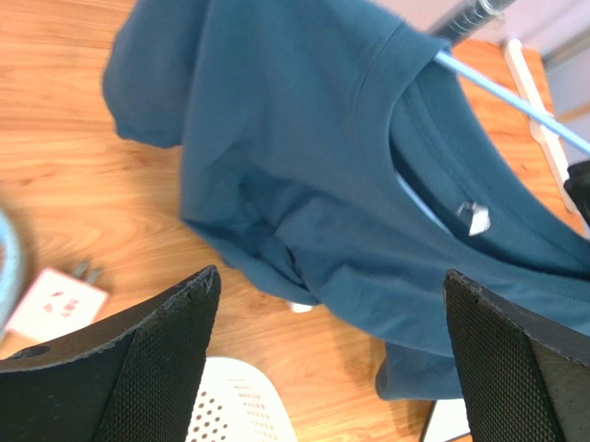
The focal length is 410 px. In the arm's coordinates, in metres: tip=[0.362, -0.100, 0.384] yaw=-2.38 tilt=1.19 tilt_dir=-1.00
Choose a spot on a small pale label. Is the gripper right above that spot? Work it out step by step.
Small pale label: at (478, 218)
Spot straight below the gripper: (192, 318)
Error right in the image: about 0.099 m
Error up in the image: about 0.042 m
Image right, in the arm's axes = (cos(yaw), sin(yaw)) = (cos(-2.38), sin(-2.38)) = (-0.724, -0.690)
Image up, in the arm's axes = (-sin(yaw), cos(yaw)) = (0.690, -0.724)
Move = error right * image right + error up * image up = 0.099 * (-0.724, -0.690) + 0.042 * (0.690, -0.724) = (-0.043, -0.099) m
Target = tip + move = (0.362, -0.100) + (-0.043, -0.099) = (0.319, -0.199) m
Distance to move = sqrt((-0.043)^2 + (-0.099)^2) = 0.108 m
Lined up (within 0.02 m)? 0.108 >= 0.02, so no
